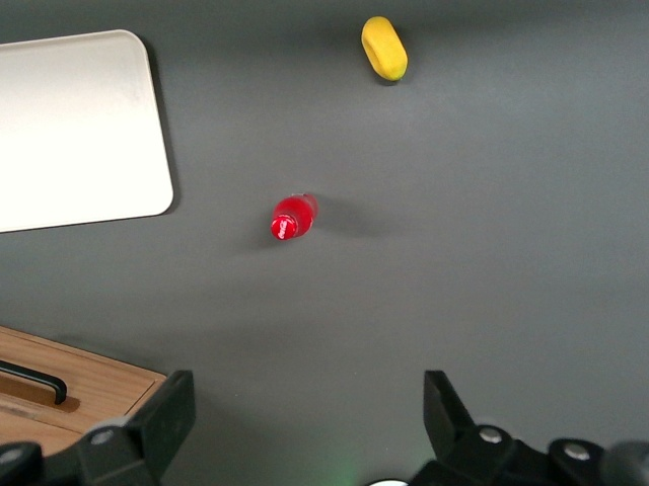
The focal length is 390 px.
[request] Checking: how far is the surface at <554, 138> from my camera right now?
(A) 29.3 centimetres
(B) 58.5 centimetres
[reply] B
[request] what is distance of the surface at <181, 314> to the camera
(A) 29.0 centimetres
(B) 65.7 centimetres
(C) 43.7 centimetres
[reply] B
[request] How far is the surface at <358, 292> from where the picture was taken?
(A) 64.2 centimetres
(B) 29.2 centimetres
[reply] A
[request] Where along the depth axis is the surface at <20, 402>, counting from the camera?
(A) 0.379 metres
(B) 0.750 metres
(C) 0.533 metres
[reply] C
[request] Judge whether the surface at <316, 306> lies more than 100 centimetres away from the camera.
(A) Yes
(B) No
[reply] B
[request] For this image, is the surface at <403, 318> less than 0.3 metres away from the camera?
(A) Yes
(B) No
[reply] B
